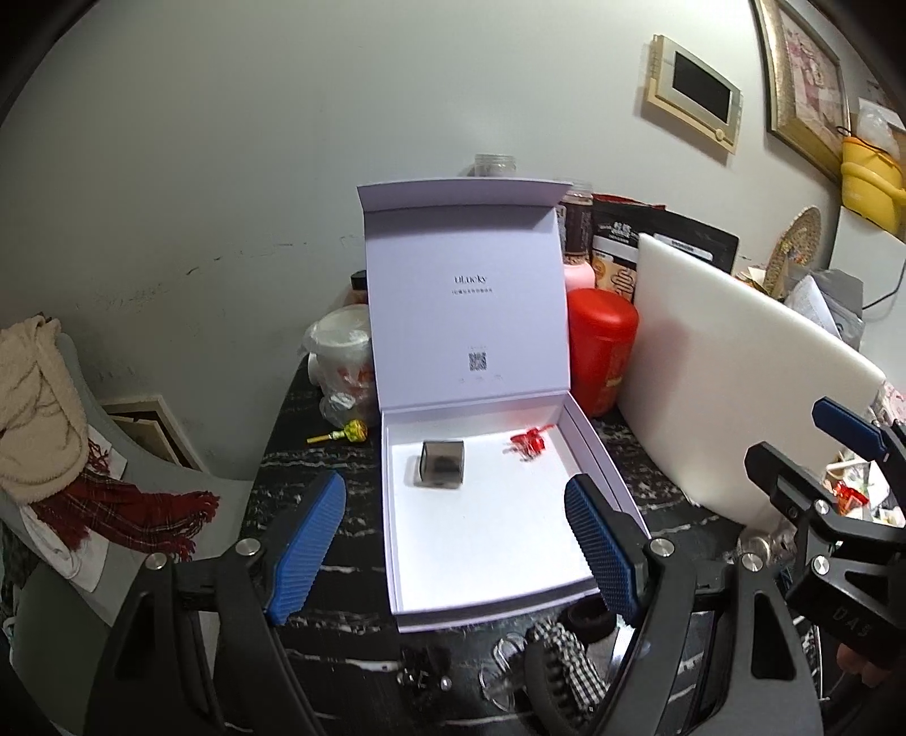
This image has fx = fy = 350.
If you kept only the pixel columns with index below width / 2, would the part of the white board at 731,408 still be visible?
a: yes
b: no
b

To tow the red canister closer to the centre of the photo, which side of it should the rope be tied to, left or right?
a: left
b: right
a

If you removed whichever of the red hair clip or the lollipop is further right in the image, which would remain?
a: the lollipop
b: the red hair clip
a

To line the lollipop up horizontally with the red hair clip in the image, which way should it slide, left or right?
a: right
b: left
a

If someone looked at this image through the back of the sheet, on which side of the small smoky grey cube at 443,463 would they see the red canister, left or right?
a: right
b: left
b

